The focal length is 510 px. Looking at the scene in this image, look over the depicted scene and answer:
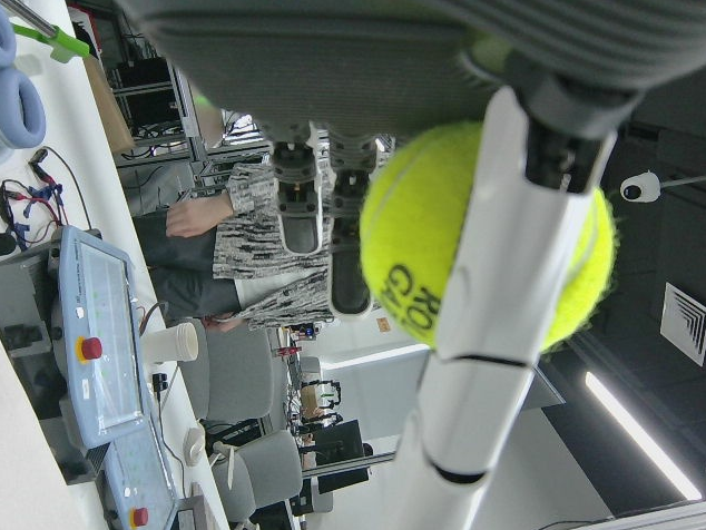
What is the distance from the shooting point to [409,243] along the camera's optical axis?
0.097m

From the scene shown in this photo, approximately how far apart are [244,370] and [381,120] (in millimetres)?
2119

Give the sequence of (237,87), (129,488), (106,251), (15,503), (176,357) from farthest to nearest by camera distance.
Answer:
(176,357)
(129,488)
(106,251)
(15,503)
(237,87)

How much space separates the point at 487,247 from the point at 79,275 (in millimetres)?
748

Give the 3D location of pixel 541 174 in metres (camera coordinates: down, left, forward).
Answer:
(-0.013, -0.027, 0.074)

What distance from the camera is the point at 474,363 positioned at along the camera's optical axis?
8.5 centimetres

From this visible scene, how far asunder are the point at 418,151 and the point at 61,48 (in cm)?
93.4

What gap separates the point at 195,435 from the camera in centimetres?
135.8

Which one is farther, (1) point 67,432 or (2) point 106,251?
(2) point 106,251

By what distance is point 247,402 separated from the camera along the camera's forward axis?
2.091 m

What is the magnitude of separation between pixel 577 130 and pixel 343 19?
3.7 cm

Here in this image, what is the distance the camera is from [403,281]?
10.0 centimetres

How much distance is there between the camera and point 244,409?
208.4 centimetres

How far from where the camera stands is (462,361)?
0.086m

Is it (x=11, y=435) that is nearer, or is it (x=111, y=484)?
(x=11, y=435)

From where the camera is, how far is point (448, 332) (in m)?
0.088

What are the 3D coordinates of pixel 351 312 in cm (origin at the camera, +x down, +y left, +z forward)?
(1.8, 0.1, 20.0)

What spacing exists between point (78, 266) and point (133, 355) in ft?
0.656

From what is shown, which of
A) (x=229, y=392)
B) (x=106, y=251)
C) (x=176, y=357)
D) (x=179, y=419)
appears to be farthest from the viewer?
(x=229, y=392)

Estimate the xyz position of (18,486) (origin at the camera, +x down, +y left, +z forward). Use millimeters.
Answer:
(226, 342, 525)

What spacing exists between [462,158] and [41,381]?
82.2 centimetres

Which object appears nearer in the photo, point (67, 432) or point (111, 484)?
point (67, 432)

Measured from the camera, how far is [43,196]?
2.732 feet
